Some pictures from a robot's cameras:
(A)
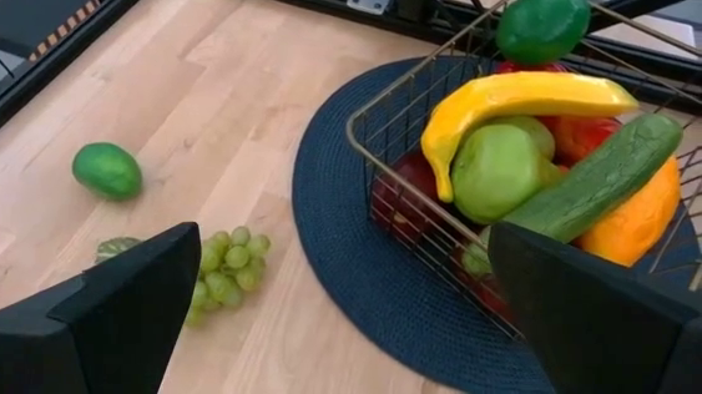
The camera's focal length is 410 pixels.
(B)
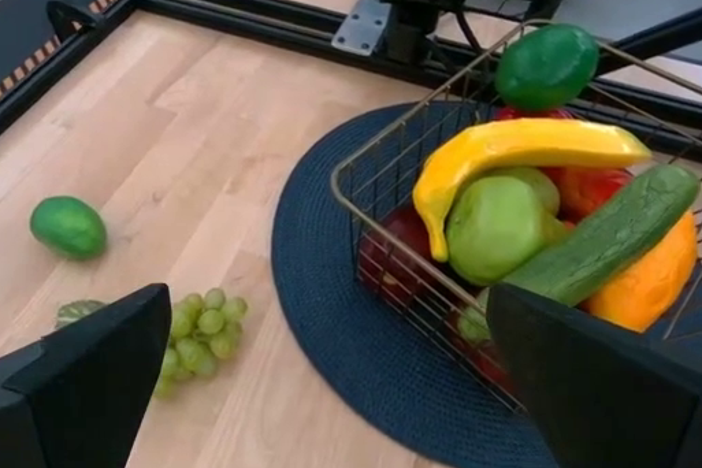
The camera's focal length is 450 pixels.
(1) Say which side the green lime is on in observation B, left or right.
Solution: Left
